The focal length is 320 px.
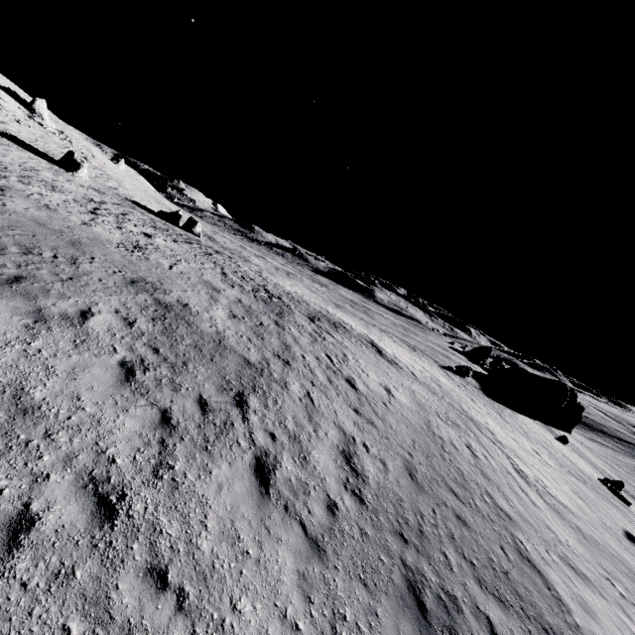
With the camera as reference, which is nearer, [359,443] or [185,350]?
[185,350]

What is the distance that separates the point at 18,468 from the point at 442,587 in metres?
8.74

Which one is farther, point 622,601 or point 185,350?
point 622,601

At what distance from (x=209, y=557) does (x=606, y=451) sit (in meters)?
88.7

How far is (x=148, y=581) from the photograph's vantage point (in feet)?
14.9

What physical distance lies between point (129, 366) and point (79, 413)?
1.97m

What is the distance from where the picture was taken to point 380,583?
6625mm

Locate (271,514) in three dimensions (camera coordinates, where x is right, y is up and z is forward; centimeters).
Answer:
(-96, -409, 659)

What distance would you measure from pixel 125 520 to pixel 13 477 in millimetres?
1717

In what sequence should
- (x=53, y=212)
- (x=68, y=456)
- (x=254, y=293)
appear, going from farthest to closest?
(x=254, y=293) > (x=53, y=212) > (x=68, y=456)

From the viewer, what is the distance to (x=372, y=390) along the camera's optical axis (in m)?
15.6

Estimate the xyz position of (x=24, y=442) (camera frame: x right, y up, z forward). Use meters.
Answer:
(-4.78, -2.03, 5.17)

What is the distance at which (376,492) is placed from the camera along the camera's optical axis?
29.5ft

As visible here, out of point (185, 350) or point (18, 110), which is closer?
point (185, 350)

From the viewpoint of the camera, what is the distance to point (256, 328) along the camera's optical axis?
1488 cm

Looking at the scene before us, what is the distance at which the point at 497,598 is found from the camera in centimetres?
786

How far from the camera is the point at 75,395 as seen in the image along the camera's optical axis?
252 inches

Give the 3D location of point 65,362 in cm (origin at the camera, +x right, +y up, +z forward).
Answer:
(-552, -99, 696)

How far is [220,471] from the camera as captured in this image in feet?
22.2

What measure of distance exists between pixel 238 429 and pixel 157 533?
3.08 m

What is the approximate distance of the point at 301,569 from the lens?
19.6 ft

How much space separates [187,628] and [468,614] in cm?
625

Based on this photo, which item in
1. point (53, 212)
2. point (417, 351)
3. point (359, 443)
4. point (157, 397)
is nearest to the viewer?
point (157, 397)
